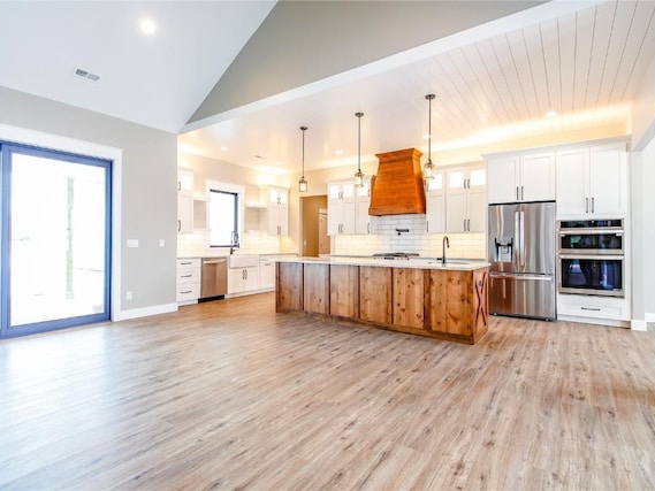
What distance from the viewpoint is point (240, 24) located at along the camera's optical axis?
169 inches

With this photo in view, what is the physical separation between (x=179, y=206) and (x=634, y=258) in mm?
7344

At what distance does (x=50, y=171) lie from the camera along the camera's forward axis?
458 centimetres

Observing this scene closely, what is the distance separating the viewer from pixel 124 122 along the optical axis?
502cm

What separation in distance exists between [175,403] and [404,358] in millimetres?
2071

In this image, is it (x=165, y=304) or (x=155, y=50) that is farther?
(x=165, y=304)

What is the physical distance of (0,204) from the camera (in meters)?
4.09

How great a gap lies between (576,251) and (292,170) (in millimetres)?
6264

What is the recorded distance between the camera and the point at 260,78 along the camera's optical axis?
14.0ft

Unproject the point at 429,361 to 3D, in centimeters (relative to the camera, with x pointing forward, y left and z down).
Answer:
(330, -99, 112)

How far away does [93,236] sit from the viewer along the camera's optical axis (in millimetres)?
4990

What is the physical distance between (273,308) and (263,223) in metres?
3.19

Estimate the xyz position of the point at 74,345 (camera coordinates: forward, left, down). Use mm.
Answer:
(3853, 2819, 1114)

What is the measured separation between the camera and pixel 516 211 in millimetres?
5317

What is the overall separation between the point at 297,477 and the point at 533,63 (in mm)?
4189

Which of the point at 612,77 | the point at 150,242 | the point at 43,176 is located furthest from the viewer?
the point at 150,242

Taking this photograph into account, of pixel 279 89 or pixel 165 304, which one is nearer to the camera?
pixel 279 89

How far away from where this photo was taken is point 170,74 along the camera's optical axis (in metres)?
4.61

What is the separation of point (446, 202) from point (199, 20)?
4832 mm

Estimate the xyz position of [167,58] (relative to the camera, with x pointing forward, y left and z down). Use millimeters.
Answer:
(4403, 2042, -2397)

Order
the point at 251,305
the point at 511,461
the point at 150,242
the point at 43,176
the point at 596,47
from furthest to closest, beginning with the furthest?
the point at 251,305, the point at 150,242, the point at 43,176, the point at 596,47, the point at 511,461

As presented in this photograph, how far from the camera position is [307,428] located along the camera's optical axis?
2.11 metres

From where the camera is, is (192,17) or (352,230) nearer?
(192,17)
